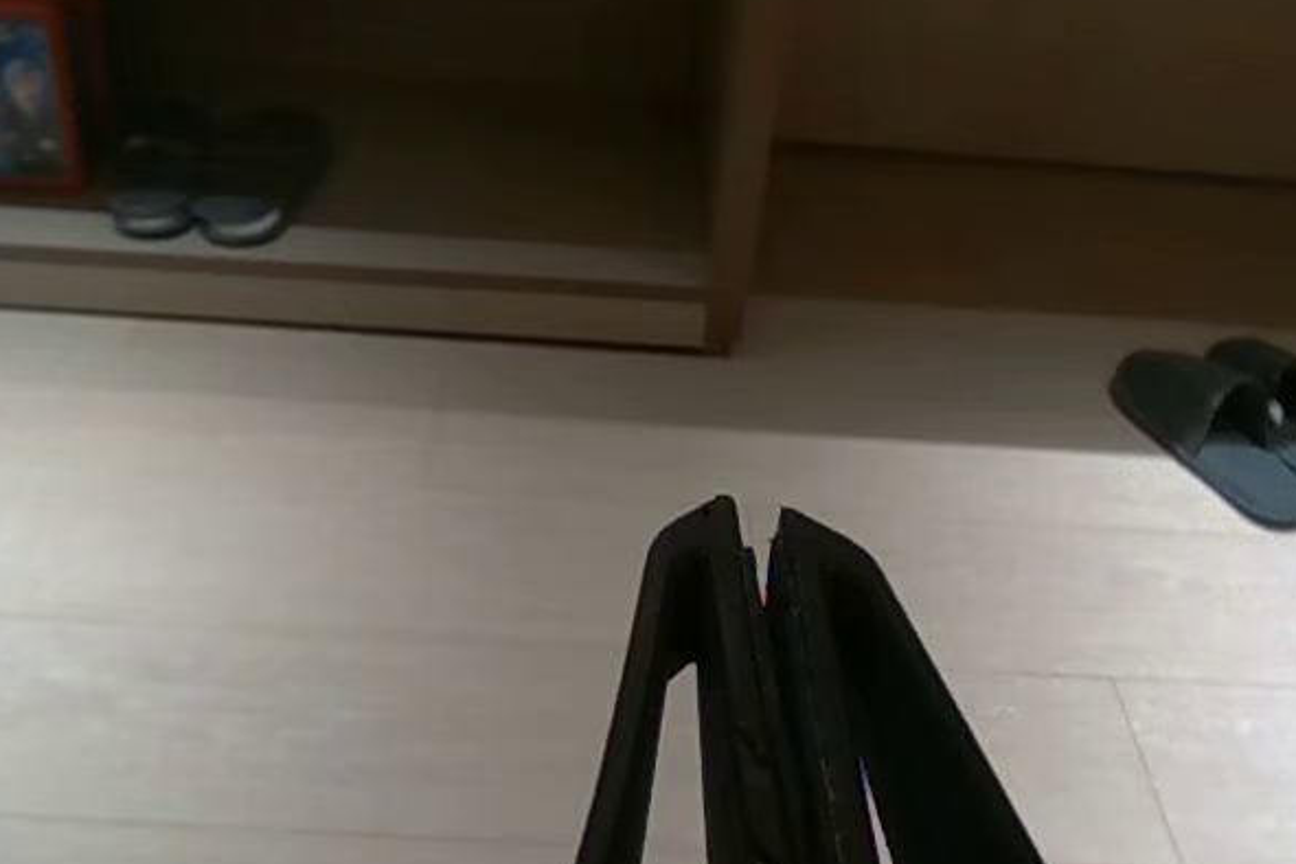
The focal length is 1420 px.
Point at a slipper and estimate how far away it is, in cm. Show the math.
Position in the image: (1202, 408)
Opposite edges: (1190, 472), (1262, 389)
Span in the image = √((1262 - 1190)² + (472 - 389)²) = 110 px
Actual span ≈ 11.2 cm
Depth = focal length × actual span / span in the image = 1420 × 11.2 / 110 = 144.6 cm
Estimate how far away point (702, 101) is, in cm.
160.1
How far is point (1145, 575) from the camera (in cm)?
125.2
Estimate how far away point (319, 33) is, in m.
1.721
